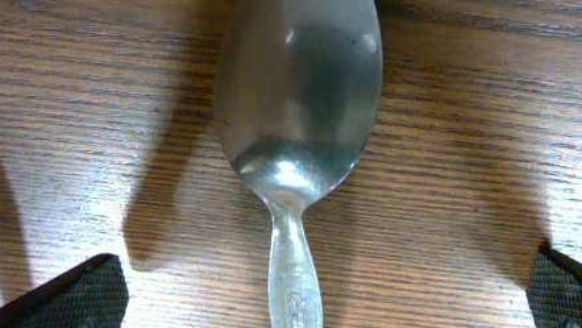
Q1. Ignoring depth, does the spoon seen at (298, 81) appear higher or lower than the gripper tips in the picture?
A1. Higher.

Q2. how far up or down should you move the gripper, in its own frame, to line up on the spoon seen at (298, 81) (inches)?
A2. 1.9 inches up.

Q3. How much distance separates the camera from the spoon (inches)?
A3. 2.6 inches.

